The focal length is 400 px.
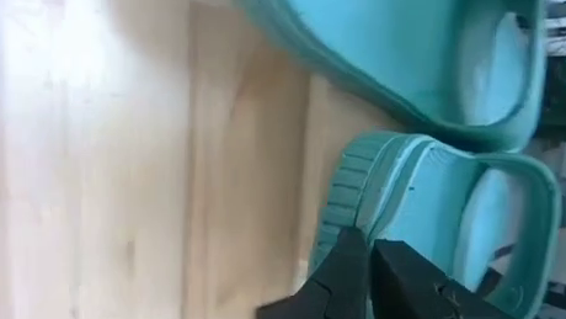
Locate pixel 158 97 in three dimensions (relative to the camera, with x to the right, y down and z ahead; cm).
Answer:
(-5.5, -2.7, 18.8)

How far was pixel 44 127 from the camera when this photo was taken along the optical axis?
16.2 cm

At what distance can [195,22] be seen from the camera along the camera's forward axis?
19.5 cm

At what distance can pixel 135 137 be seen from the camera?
184 mm

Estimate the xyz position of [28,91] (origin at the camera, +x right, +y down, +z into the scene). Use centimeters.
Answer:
(-9.2, -2.5, 15.8)

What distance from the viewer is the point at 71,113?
16.7cm

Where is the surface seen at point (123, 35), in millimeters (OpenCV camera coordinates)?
(-65, -52, 176)

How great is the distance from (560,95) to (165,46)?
2719 millimetres

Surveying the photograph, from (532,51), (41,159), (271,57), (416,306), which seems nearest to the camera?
(416,306)

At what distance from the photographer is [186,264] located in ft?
0.67

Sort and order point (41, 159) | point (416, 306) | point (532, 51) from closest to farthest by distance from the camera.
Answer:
1. point (416, 306)
2. point (41, 159)
3. point (532, 51)

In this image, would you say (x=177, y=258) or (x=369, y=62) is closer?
(x=369, y=62)

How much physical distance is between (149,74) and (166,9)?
0.03 meters

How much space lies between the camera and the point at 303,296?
6.7 cm

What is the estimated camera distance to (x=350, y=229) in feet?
0.34

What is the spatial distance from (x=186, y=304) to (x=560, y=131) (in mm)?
2743

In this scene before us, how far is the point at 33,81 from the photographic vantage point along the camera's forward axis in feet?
0.52

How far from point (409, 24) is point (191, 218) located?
14.3cm

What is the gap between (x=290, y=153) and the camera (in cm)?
24.2

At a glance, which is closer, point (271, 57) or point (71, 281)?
point (71, 281)

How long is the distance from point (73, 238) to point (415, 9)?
183mm

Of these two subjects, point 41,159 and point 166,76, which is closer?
point 41,159

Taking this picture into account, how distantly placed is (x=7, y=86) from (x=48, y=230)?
0.182 ft
